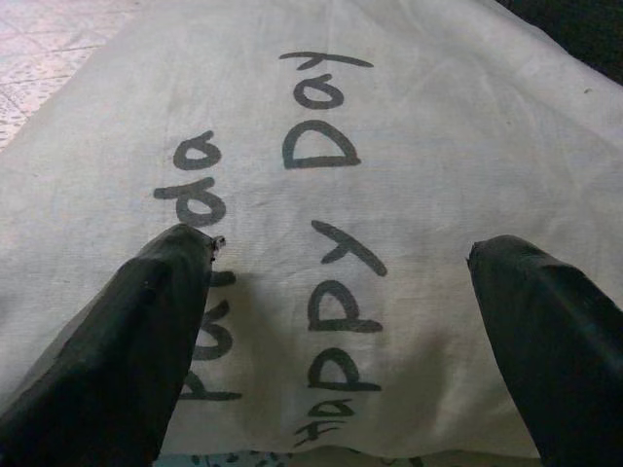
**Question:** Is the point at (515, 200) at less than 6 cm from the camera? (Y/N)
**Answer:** N.

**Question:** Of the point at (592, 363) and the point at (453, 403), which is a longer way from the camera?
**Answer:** The point at (453, 403).

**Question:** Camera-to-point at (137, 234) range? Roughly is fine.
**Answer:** 12 cm.

